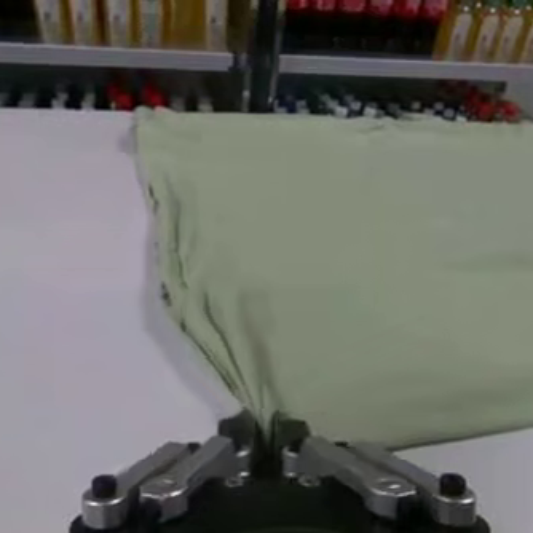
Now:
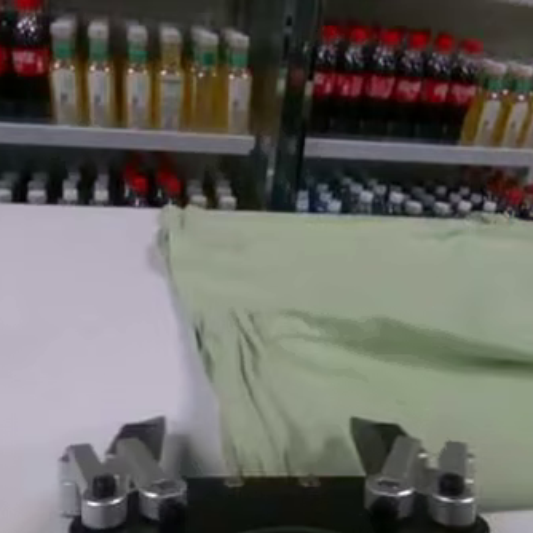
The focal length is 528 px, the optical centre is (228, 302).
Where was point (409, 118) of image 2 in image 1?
[382, 33]
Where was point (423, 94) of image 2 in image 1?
[396, 8]
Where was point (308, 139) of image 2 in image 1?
[283, 55]
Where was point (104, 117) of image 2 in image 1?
[87, 35]
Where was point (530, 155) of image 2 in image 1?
[499, 69]
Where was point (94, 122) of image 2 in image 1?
[78, 40]
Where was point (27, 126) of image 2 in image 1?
[14, 45]
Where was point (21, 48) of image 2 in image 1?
out of view
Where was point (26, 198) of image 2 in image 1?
hidden
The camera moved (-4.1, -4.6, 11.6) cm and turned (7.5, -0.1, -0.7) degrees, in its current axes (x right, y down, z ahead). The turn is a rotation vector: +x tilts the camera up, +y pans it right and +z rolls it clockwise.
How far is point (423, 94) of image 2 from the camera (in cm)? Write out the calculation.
In image 1: (396, 8)
Lens distortion: small
Corrected for the turn = (396, 8) rotated by (-7.5, 0.1, 0.7) degrees = (390, 95)
Shift in x = 390 - 423 = -33 px
Pixels from centre = 390 - 228 = 162 px
Depth = (focal length * move right - pixels from centre * move ahead) / shift = (528 * (-4.1) - 162 * 11.6) / (-33) = (-2164.8 - 1879.2) / (-33) = -4044 / (-33) = 122.5 cm
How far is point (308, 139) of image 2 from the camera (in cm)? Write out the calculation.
In image 1: (283, 55)
Lens distortion: small
Corrected for the turn = (283, 55) rotated by (-7.5, 0.1, 0.7) degrees = (284, 135)
Shift in x = 284 - 308 = -24 px
Pixels from centre = 284 - 228 = 56 px
Depth = (focal length * move right - pixels from centre * move ahead) / shift = (528 * (-4.1) - 56 * 11.6) / (-24) = (-2164.8 - 649.6) / (-24) = -2814.4 / (-24) = 117.3 cm
